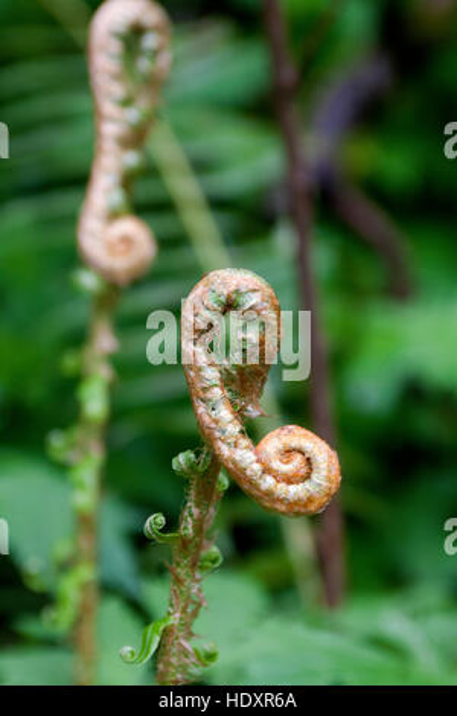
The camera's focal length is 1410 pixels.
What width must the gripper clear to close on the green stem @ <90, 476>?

7 millimetres

